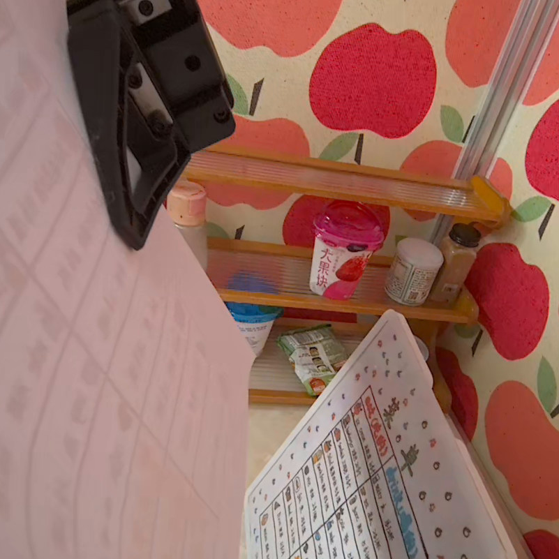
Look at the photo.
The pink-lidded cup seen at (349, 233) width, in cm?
8.1 cm
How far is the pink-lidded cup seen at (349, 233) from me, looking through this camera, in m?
0.621 m
